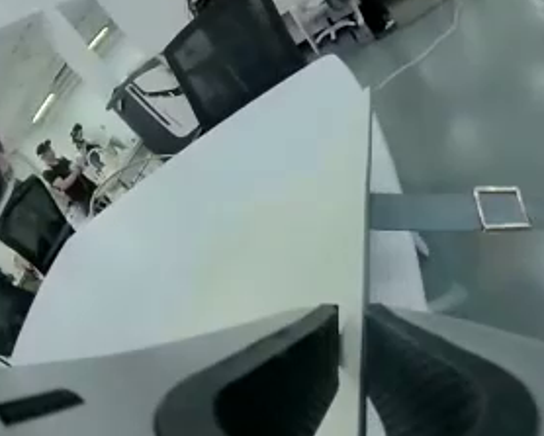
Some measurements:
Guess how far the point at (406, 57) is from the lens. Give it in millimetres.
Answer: 1777 millimetres
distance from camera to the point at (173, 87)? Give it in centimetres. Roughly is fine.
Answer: 296 centimetres
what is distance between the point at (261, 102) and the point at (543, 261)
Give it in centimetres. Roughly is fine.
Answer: 94 centimetres
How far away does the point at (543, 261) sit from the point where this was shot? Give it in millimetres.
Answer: 672 millimetres
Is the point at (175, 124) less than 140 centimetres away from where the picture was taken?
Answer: No
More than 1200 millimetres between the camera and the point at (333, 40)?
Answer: Yes
